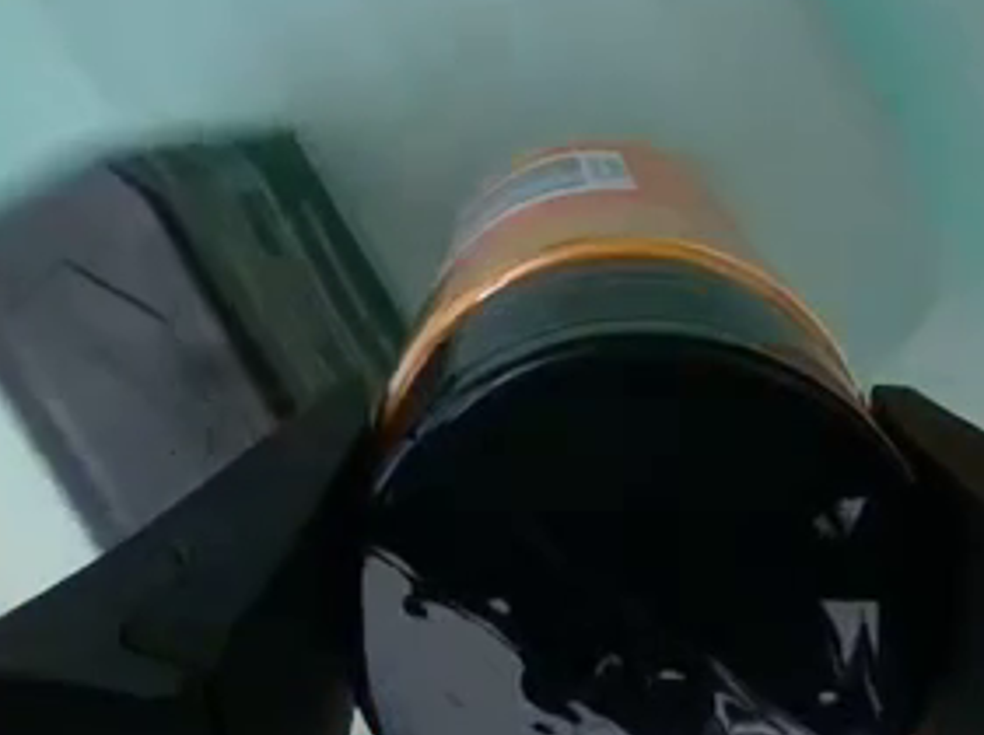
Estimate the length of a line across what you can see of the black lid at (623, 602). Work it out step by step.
Physical size ≈ 4.0 cm
Endpoints: (362, 602), (929, 602)
Apparent size = 929 − 362 = 567 px
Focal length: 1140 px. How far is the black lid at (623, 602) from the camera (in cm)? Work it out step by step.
Depth = focal length × physical size ÷ apparent size = 1140 × 4.0 ÷ 567 = 8.0 cm
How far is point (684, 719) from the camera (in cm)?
7.9
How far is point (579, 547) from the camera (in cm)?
7.7
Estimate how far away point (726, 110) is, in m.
0.211
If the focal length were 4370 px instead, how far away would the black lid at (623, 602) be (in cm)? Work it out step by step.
Depth = focal length × physical size ÷ apparent size = 4370 × 4.0 ÷ 567 = 30.8 cm
